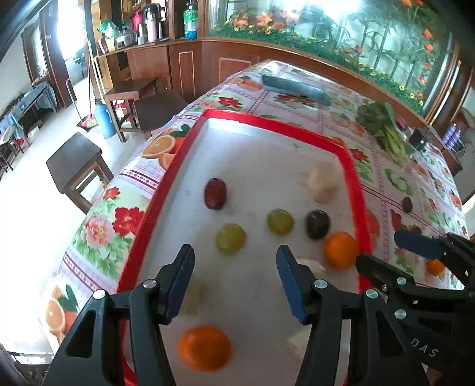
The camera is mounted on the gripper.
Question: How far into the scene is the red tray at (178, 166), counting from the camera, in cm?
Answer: 17.7 cm

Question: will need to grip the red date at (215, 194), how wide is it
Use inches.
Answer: 0.8 in

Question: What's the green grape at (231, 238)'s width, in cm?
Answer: 2.7 cm

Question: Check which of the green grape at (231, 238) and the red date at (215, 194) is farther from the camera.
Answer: the red date

